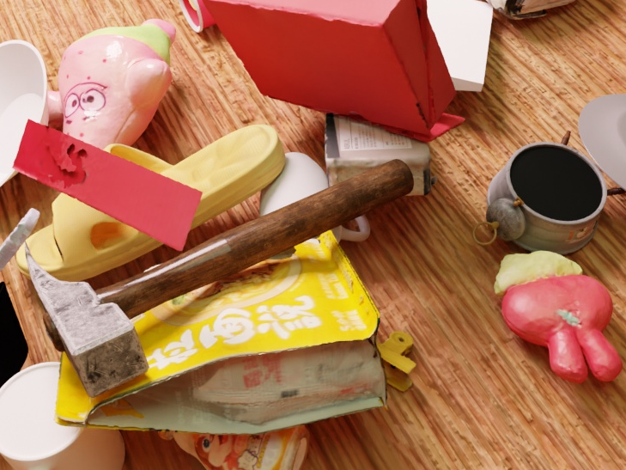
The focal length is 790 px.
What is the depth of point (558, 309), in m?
0.624
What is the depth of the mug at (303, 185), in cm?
72.9
